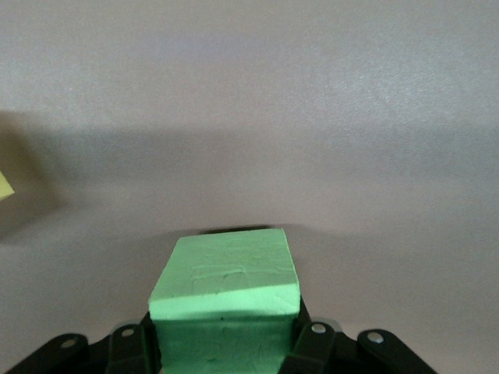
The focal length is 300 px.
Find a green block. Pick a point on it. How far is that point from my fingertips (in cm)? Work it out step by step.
Where the fingertips would meet: at (231, 297), depth ≈ 16.4 cm
Green block: at (224, 301), depth ≈ 11.6 cm
Forward = object depth − fingertip depth = 11.6 − 16.4 = -4.8 cm
Right of the fingertips ≈ 0.0 cm
Down from the fingertips ≈ -1.6 cm
Straight-line distance = √(forward² + right² + down²) = √((-4.8)² + 0.0² + (-1.6)²) = 5.1 cm
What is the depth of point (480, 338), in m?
0.202
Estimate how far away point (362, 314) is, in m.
0.198
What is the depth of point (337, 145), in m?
0.174
